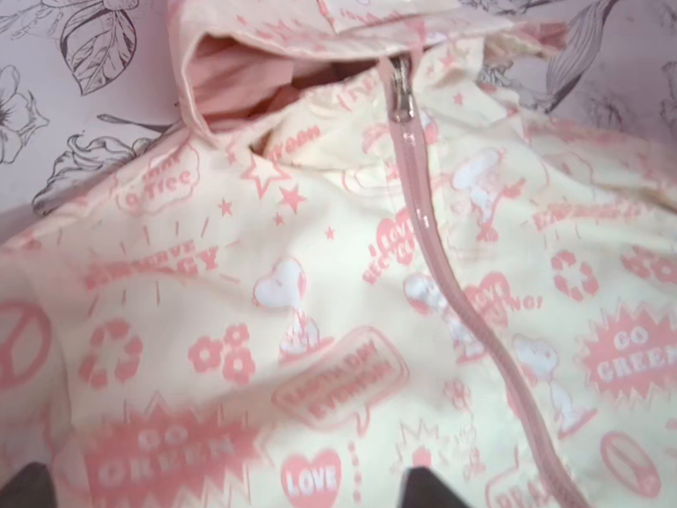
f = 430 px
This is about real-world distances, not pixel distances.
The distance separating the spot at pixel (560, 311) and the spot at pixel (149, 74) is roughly 11.1 inches.
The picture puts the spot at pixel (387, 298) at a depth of 10.1 inches.
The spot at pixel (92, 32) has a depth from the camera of 9.3 inches.
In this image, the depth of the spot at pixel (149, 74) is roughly 9.6 inches.
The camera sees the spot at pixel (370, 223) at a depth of 10.1 inches.
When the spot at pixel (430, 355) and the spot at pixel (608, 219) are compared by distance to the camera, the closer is the spot at pixel (430, 355).
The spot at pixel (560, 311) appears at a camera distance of 11.7 inches.
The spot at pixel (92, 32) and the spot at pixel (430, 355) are 10.6 inches apart.
